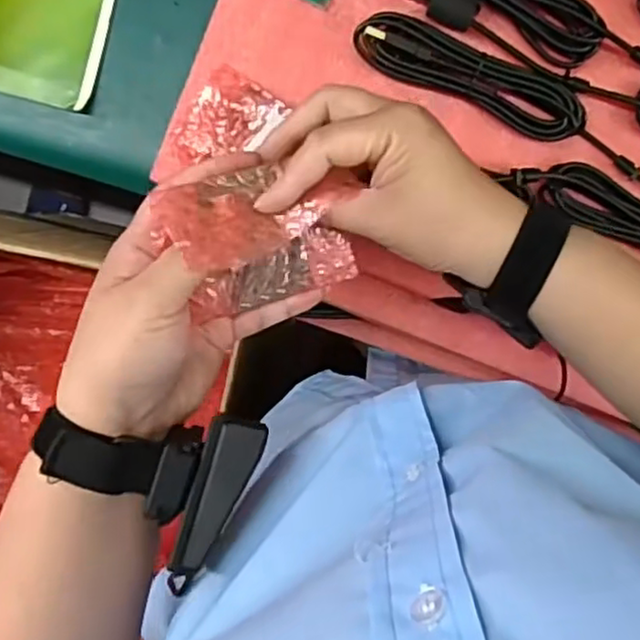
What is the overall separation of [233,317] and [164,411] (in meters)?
0.06

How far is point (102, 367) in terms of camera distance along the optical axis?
0.32 metres

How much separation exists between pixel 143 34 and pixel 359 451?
42.0 cm

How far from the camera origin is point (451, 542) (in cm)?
21.9

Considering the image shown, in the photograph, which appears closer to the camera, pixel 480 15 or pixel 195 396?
pixel 195 396

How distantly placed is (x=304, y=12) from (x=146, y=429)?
280mm

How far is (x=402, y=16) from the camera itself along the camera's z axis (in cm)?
40.5

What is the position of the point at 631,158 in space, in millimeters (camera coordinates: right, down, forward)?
(212, -110, 433)

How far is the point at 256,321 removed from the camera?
14.46 inches

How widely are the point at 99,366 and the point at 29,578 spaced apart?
0.10m

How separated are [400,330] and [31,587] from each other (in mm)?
279

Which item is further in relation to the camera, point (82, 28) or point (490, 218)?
point (82, 28)

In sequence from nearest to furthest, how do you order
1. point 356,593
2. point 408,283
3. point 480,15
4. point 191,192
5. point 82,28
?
1. point 356,593
2. point 191,192
3. point 480,15
4. point 408,283
5. point 82,28

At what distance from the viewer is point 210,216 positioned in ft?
1.11

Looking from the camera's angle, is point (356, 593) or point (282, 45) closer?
point (356, 593)

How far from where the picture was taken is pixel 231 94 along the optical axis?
437 mm

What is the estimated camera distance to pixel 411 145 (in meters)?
0.32

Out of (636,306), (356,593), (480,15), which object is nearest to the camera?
(356,593)

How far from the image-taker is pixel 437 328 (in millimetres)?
492

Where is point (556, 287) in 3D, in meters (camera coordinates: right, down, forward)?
(0.116, -0.016, 0.319)

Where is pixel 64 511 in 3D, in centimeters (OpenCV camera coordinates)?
(-11.1, 8.4, 32.4)

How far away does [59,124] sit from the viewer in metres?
0.59

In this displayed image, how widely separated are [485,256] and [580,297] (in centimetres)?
5.0
